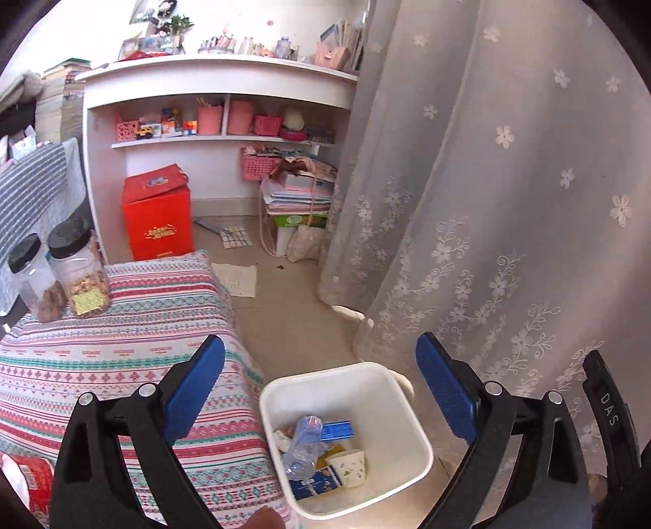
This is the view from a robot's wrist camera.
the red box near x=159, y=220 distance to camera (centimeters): 73.8
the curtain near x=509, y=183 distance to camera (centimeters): 31.0
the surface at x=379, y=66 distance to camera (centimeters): 49.9
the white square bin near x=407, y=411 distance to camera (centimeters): 33.5
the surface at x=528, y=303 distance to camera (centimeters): 27.4
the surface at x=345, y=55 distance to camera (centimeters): 55.4
